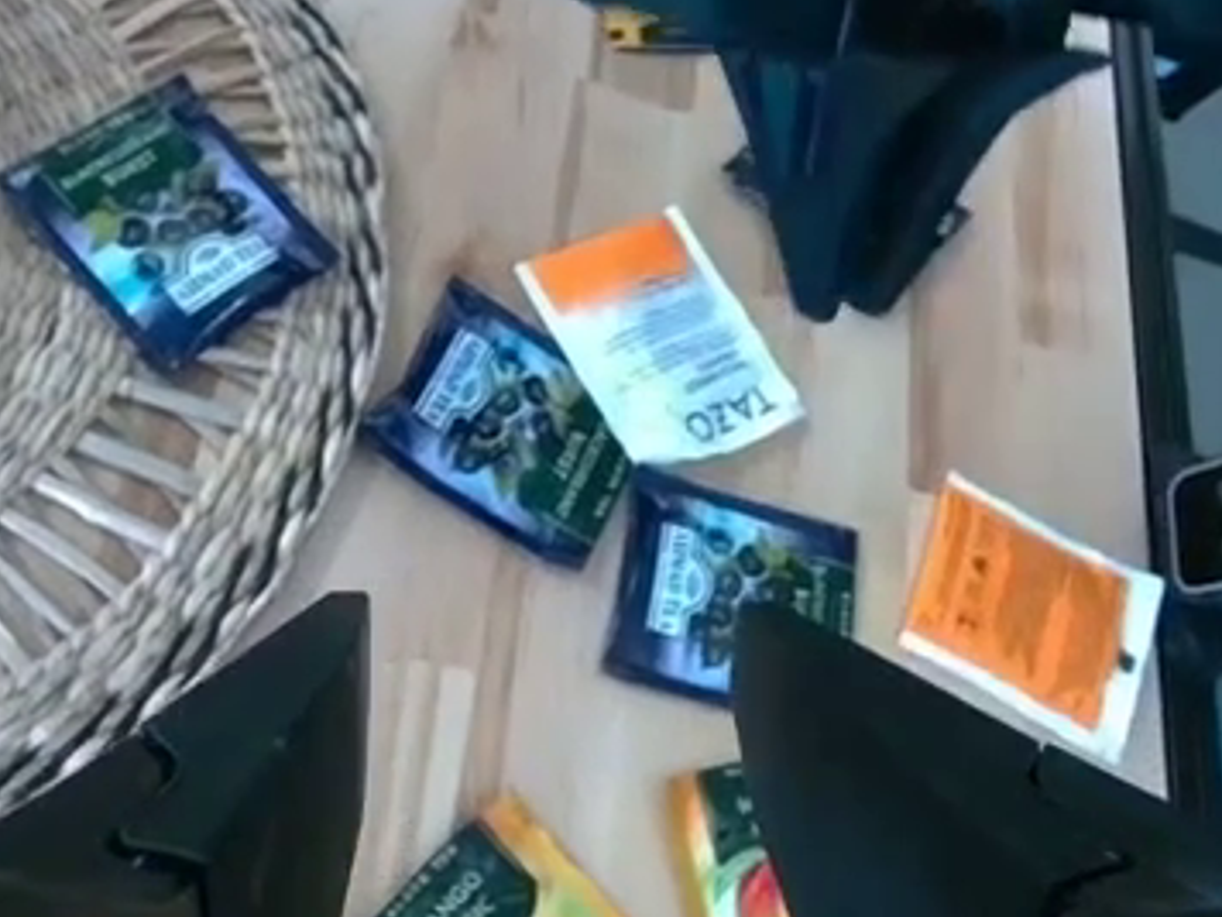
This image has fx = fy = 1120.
If the blue blackcurrant packet @ (722, 554) were pushed directly away from the dark packet @ (149, 200), would it move to the right or left in the image?
Answer:
right
Which way would a fan aimed from the dark packet @ (149, 200) at the white-and-orange tea packet @ (647, 317) push the air, right or left as seen by the camera?
Answer:
right
If you cropped rows off the top of the photo one at a time, which of the blue blackcurrant packet @ (722, 554) or the white-and-orange tea packet @ (647, 317) would disappear first?
Answer:
the white-and-orange tea packet
